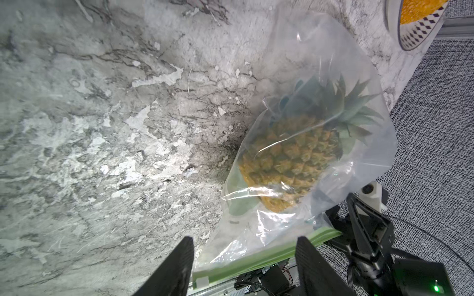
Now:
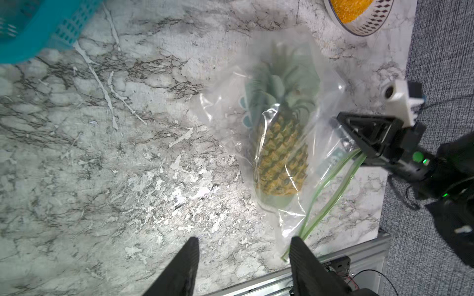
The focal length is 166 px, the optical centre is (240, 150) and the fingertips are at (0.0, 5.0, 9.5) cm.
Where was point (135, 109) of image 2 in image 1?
out of view
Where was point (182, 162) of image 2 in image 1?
[149, 120]
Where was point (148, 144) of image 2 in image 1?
[88, 65]
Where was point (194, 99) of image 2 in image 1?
[202, 21]
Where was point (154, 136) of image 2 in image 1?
[105, 54]
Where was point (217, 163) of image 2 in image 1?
[203, 137]
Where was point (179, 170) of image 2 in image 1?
[142, 131]
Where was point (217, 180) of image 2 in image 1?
[196, 160]
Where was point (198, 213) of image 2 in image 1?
[156, 200]
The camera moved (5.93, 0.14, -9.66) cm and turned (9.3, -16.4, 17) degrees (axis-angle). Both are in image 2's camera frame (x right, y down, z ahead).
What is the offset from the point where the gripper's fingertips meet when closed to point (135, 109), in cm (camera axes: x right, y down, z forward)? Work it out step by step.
Match in image 1: out of view, so can't triangulate
Depth by eye ≈ 25.0 cm
Right of the camera ≈ -16.0 cm
Down from the camera ≈ -5.8 cm
Offset = (right, down, depth) − fingertips = (-16.0, -5.8, 25.0) − (0.0, 5.0, 9.5) = (-16.0, -10.8, 15.5) cm
Between the fingers? no
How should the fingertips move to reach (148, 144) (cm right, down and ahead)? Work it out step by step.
Match in image 1: (88, 65)
Lens distortion: small
With the camera's turn undone = (88, 65) rotated by (-9.3, 16.4, -17) degrees = (153, 139)
Parallax in x = 153 − 148 = 5 px, too small to triangulate
Depth by eye ≈ 26.4 cm
Right of the camera ≈ -14.7 cm
Down from the camera ≈ -0.8 cm
Offset = (right, down, depth) − fingertips = (-14.7, -0.8, 26.4) − (0.0, 5.0, 9.5) = (-14.7, -5.8, 16.9) cm
Between the fingers? no
